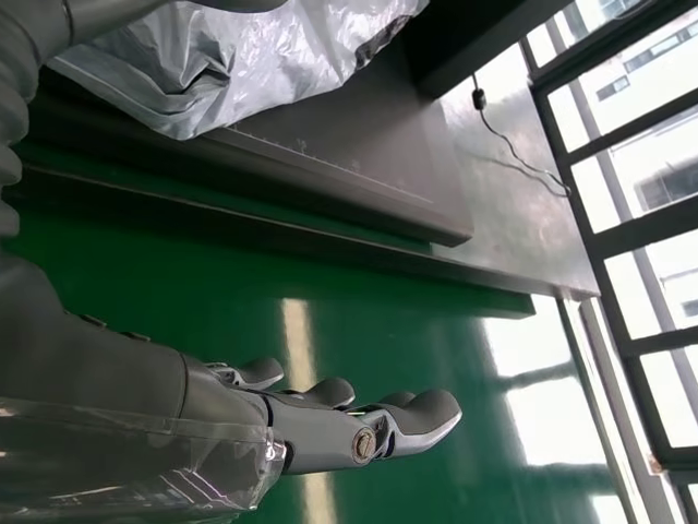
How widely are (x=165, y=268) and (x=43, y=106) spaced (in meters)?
0.133

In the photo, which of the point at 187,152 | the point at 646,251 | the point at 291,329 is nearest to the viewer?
the point at 187,152

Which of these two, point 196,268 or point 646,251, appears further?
point 646,251

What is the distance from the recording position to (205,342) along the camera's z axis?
323mm

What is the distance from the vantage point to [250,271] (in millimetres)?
369

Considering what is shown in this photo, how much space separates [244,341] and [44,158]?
17.6cm

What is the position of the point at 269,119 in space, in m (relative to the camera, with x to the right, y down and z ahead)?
(-0.052, -0.092, 0.304)

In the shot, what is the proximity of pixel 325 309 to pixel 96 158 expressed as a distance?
0.221m

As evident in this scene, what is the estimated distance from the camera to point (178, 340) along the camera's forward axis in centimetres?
31.0

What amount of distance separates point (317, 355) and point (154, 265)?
0.149 metres

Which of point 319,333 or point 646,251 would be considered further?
point 646,251

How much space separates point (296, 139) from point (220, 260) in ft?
0.357

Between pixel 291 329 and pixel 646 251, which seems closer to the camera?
pixel 291 329

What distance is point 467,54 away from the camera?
1.417 ft

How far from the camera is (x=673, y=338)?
241.6cm

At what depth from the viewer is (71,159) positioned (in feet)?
0.794

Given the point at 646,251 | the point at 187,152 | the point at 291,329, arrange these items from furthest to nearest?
the point at 646,251, the point at 291,329, the point at 187,152

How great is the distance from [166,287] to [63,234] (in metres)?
0.070

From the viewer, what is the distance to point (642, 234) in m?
2.563

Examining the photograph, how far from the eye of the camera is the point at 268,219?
1.069 ft

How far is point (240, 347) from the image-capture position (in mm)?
341

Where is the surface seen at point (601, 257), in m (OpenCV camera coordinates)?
(1.440, -0.028, 2.723)

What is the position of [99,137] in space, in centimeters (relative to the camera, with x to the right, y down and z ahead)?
(-12.8, -6.4, 23.5)
